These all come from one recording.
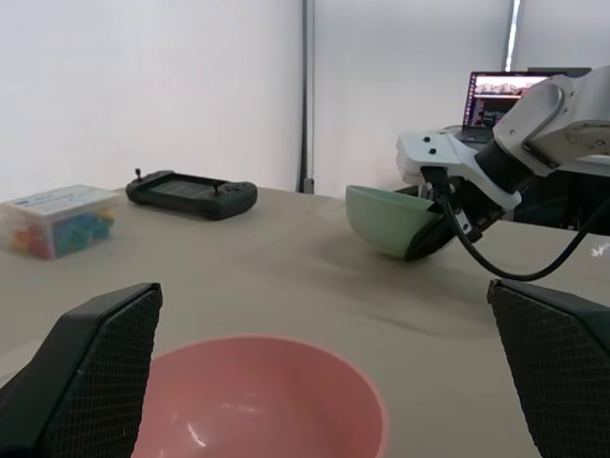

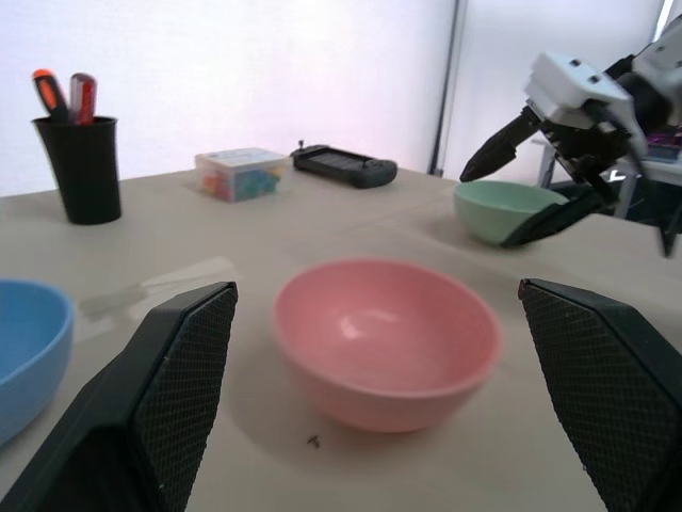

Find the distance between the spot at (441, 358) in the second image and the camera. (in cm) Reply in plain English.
About 28.1 centimeters.

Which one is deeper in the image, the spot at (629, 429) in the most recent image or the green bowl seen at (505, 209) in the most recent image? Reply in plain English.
The green bowl seen at (505, 209) in the most recent image, it's more distant.

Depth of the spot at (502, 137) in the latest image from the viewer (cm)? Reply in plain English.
About 33.4 centimeters from the camera.

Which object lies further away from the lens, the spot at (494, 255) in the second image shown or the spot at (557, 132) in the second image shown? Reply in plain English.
The spot at (494, 255) in the second image shown lies farther out.

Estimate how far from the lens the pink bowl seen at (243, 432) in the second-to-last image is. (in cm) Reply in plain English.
About 27.3 centimeters from the camera.

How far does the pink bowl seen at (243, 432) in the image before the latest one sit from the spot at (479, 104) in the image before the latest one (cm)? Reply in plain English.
Around 153.2 centimeters, point to point.

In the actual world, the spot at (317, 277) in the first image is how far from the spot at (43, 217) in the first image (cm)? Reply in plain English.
It's about 31.5 centimeters.

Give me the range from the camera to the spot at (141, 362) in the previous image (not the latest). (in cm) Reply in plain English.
Depth: 8.8 centimeters.

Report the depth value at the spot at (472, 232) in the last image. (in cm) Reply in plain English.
The spot at (472, 232) in the last image sits about 51.0 centimeters away.

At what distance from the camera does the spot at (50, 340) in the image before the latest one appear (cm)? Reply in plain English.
I'd estimate 6.9 centimeters.

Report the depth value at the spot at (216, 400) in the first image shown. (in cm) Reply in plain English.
Somewhere near 28.3 centimeters.

